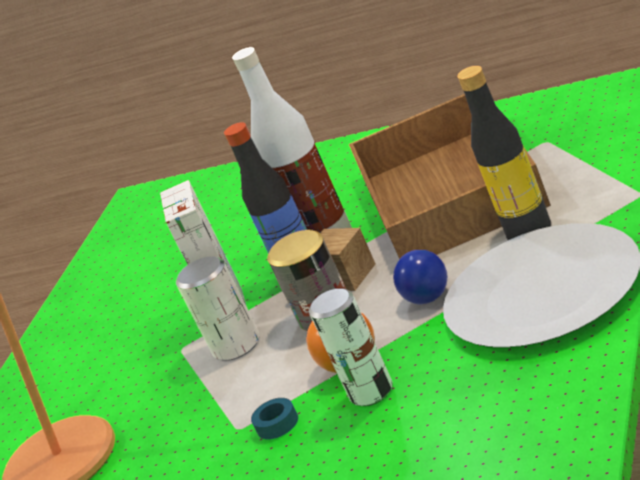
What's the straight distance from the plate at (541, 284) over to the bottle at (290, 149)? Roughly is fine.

Approx. 0.4m

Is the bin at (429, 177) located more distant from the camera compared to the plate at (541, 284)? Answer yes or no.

Yes

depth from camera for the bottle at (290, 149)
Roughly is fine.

Approx. 2.0m

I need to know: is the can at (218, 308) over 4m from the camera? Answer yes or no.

No

